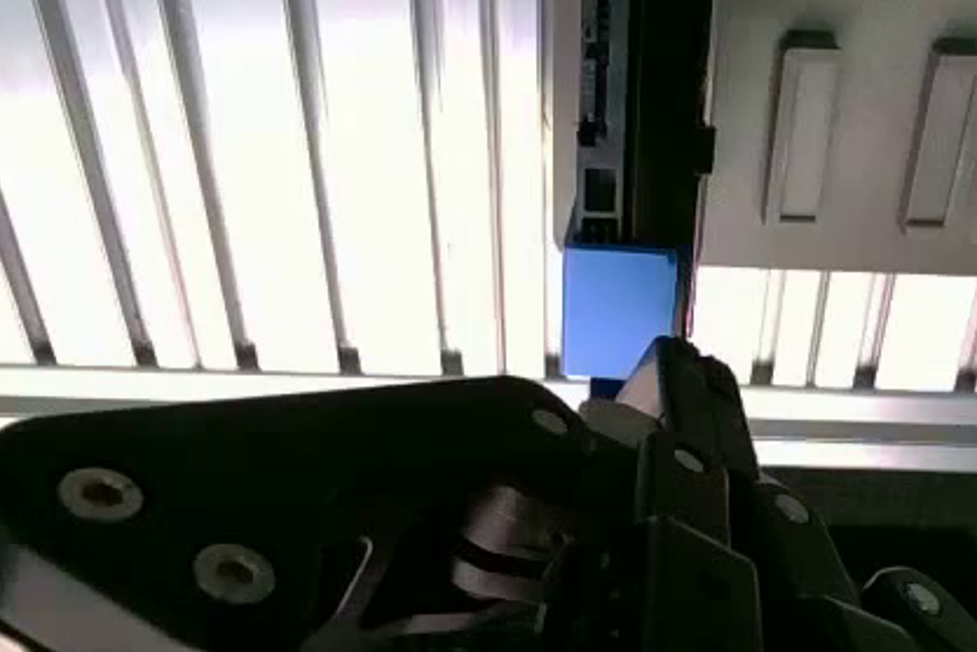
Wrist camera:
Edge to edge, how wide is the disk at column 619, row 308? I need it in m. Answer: I'd put it at 0.022 m.
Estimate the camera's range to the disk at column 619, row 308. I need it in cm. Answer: The camera is 17.7 cm from the disk at column 619, row 308.
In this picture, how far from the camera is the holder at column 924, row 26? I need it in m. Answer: About 0.279 m.
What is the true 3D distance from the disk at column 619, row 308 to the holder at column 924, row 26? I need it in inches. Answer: That's roughly 6.8 in.
